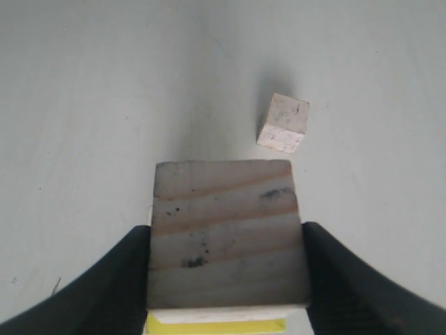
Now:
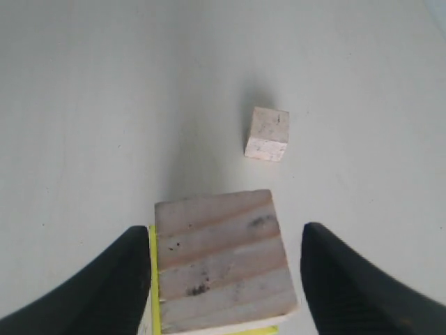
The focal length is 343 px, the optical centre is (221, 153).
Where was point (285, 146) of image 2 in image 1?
[301, 137]
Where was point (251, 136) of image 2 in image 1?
[267, 123]
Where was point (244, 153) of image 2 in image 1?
[257, 141]
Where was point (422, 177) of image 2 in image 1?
[439, 187]
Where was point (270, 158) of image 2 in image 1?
[283, 149]
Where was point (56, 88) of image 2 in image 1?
[70, 53]
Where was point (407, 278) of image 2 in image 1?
[414, 288]
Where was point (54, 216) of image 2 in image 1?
[53, 183]
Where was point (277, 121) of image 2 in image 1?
[296, 110]
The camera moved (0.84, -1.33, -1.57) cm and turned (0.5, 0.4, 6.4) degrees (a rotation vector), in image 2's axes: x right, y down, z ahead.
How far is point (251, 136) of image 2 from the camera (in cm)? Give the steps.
Same point in image 1: (267, 123)
Lens distortion: small
Corrected for the turn = (267, 123) rotated by (-0.5, -0.4, -6.4) degrees = (261, 121)
Disparity in y = 121 - 136 = -15 px
Pixels from centre = 121 - 153 = -32 px
Depth = (focal length · move down - pixels from centre · move ahead) / disparity = (343 · (-1.33) - (-32) · (-1.57)) / (-15) = (-456.19 - 50.24) / (-15) = -506.43 / (-15) = 33.8 cm
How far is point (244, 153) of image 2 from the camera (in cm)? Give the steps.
Same point in image 1: (257, 141)
Lens distortion: small
Corrected for the turn = (257, 141) rotated by (-0.5, -0.4, -6.4) degrees = (253, 140)
Disparity in y = 140 - 153 = -13 px
Pixels from centre = 140 - 153 = -13 px
Depth = (focal length · move down - pixels from centre · move ahead) / disparity = (343 · (-1.33) - (-13) · (-1.57)) / (-13) = (-456.19 - 20.41) / (-13) = -476.6 / (-13) = 36.7 cm
